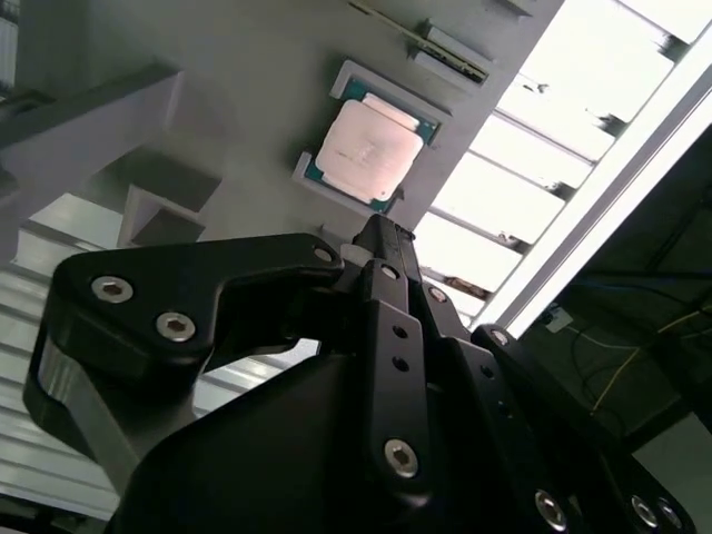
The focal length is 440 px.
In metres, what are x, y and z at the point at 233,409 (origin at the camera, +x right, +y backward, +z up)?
(-0.019, -0.067, -0.022)

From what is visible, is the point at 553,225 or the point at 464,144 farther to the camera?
the point at 553,225

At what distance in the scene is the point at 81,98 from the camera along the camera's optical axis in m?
0.152

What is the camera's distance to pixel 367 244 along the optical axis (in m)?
0.147

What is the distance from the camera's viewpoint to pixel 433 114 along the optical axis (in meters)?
0.206

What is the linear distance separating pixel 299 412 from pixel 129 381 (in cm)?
2.7

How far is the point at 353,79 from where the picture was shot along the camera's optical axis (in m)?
0.199

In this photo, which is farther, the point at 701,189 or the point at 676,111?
the point at 701,189

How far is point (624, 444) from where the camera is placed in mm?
1617

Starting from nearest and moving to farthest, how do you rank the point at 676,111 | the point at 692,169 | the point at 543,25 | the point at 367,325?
the point at 367,325 → the point at 543,25 → the point at 676,111 → the point at 692,169

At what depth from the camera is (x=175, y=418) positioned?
2.69 inches

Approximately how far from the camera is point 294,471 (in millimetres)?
62

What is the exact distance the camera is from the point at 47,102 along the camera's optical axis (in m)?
0.217

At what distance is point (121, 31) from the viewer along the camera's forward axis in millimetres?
204

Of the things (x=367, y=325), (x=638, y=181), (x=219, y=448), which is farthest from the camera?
(x=638, y=181)

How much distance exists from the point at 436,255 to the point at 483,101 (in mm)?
93

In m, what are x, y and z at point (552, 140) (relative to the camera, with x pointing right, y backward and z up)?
(0.104, -0.230, 0.065)

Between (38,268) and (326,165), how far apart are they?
0.210 m

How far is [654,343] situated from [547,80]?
4.591ft

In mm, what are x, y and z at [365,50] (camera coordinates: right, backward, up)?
(5, -204, 100)

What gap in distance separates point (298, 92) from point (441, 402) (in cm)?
17.4

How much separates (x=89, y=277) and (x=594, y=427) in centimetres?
10.5

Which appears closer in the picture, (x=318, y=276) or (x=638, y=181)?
(x=318, y=276)
